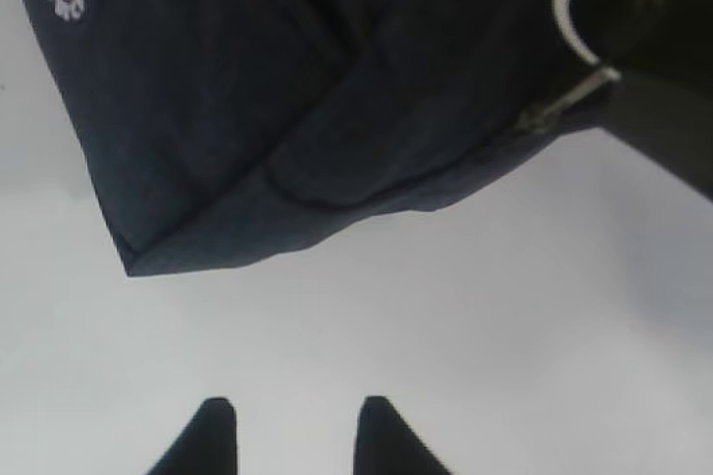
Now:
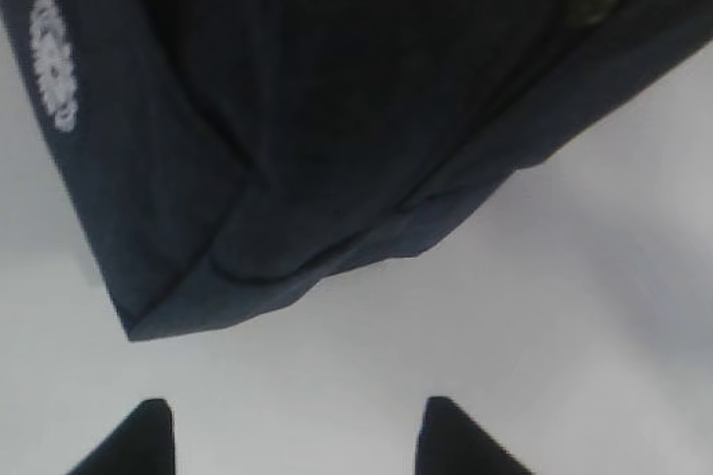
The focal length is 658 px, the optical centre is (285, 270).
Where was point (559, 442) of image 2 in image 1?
[574, 405]
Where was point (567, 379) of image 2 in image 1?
[588, 340]
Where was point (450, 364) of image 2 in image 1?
[468, 321]
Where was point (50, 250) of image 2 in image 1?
[37, 179]
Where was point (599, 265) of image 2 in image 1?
[634, 221]
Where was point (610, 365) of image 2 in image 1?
[634, 328]
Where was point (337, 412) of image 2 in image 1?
[346, 368]
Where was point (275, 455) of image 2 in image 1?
[279, 411]
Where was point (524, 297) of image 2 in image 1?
[552, 252]
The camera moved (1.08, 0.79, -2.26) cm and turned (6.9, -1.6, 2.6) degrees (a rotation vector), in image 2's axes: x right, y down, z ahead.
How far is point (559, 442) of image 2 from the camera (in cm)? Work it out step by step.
In image 1: (574, 405)
Lens distortion: small
With the camera's turn undone = (574, 405) rotated by (-6.9, 1.6, -2.6) degrees = (614, 478)
Parallax in x = 614 - 559 = 55 px
Pixels from centre = 614 - 285 = 329 px
Depth = (focal length * move right - pixels from centre * move ahead) / parallax = (658 * 1.08 - 329 * (-2.26)) / 55 = (710.64 - (-743.54)) / 55 = 1454.18 / 55 = 26.4 cm
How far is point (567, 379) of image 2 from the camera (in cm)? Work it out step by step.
In image 1: (588, 340)
Lens distortion: small
With the camera's turn undone = (588, 340) rotated by (-6.9, 1.6, -2.6) degrees = (622, 408)
Parallax in x = 622 - 567 = 55 px
Pixels from centre = 622 - 285 = 337 px
Depth = (focal length * move right - pixels from centre * move ahead) / parallax = (658 * 1.08 - 337 * (-2.26)) / 55 = (710.64 - (-761.62)) / 55 = 1472.26 / 55 = 26.8 cm
